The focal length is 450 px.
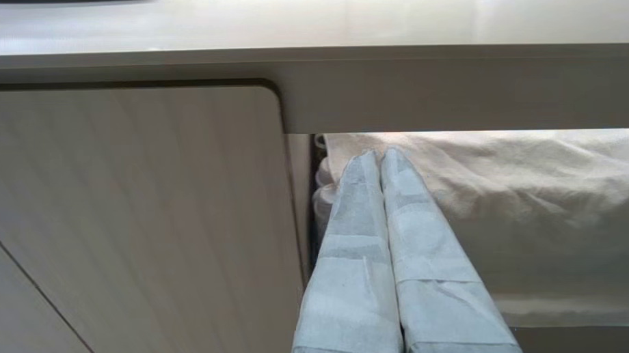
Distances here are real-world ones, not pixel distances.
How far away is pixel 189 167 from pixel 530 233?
0.560 m

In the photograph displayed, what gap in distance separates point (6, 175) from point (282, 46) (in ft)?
1.212

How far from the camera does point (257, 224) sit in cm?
58.3

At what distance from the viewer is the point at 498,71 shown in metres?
0.432

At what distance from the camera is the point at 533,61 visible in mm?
422

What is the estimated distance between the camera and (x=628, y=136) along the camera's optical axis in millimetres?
727

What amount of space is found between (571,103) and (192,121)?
0.402 meters

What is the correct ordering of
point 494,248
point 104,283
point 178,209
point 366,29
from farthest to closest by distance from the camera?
point 494,248 > point 104,283 > point 178,209 > point 366,29

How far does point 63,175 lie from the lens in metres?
0.535

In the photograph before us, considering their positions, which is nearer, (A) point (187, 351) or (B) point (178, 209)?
(B) point (178, 209)

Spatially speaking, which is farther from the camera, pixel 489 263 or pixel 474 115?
pixel 489 263

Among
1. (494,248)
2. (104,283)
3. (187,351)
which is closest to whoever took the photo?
(104,283)

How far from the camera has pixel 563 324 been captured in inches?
28.94

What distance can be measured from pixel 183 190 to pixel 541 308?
62.1cm

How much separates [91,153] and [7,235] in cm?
21.9

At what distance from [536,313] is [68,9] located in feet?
2.690

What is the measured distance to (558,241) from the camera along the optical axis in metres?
0.723

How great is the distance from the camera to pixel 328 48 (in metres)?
0.423

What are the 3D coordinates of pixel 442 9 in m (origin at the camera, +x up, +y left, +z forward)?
(0.184, -0.141, 0.480)

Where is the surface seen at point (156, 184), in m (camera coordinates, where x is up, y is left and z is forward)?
(-0.010, 0.187, 0.540)

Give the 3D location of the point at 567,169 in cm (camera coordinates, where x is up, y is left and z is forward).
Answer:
(1.2, -43.3, 72.5)

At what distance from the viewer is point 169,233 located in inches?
23.57

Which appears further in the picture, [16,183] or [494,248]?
[494,248]
